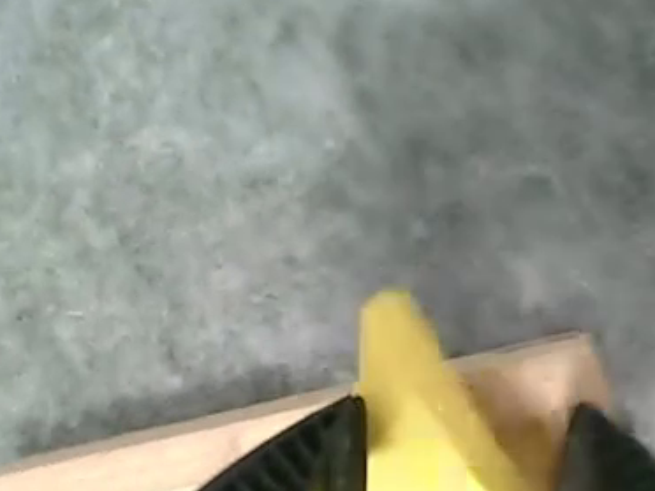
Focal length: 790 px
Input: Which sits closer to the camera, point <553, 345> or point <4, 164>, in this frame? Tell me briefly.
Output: Pretty sure it's point <553, 345>.
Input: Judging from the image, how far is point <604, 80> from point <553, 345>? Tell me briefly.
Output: It's about 0.041 meters.
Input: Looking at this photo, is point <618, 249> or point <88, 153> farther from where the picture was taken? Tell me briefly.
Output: Point <88, 153>, by depth.
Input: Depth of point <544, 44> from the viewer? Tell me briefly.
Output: 0.114 meters from the camera.
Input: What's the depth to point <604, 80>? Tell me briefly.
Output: Roughly 0.112 meters from the viewpoint.
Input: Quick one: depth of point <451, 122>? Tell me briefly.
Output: Approximately 0.121 meters.
